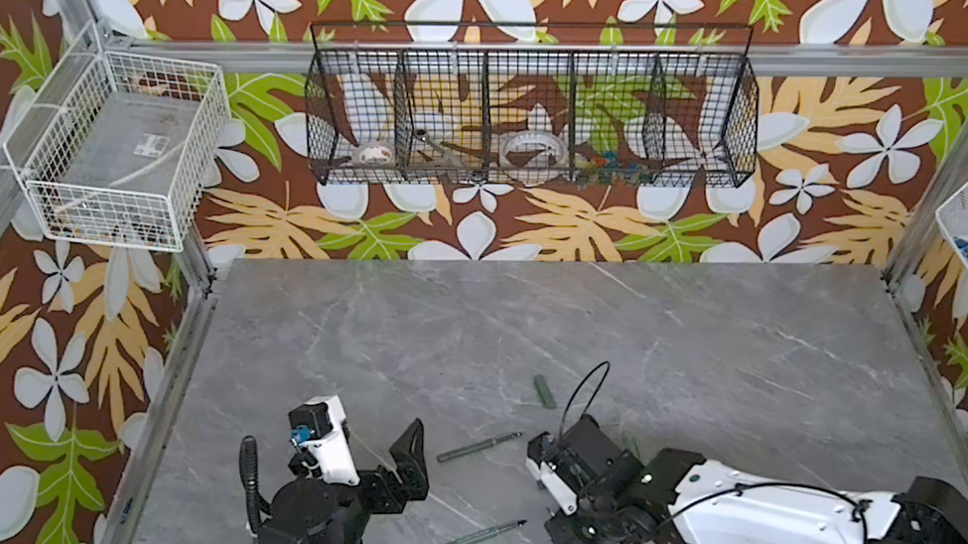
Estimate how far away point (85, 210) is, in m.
0.787
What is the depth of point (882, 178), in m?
1.120
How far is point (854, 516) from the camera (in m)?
0.513
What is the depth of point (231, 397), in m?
1.076
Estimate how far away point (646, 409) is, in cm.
105.7
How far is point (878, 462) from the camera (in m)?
1.011
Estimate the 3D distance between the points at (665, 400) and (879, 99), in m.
0.514
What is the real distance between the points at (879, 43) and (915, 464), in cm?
56.7
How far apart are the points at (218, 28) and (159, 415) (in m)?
0.565
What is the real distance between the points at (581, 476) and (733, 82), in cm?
57.5
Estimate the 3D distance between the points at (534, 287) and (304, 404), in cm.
58.4
